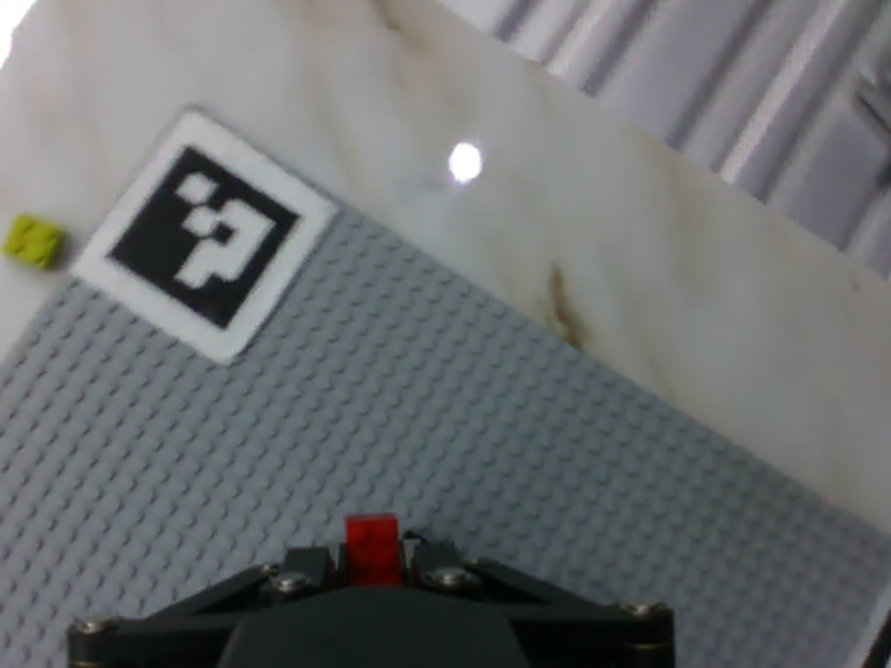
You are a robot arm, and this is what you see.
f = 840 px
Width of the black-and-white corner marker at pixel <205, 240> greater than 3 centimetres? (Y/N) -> Y
